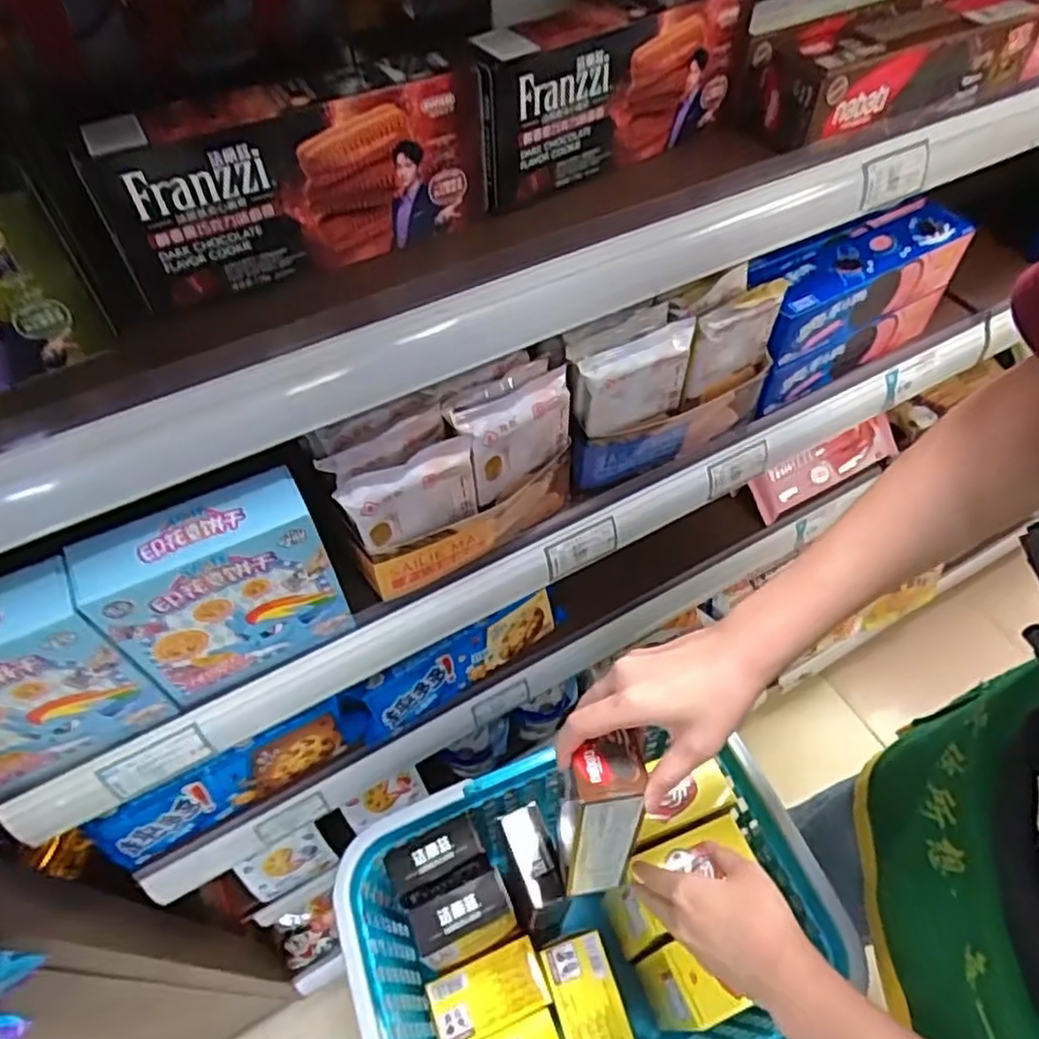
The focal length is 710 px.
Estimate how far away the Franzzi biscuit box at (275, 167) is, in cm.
38.1
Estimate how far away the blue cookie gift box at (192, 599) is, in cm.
43.0
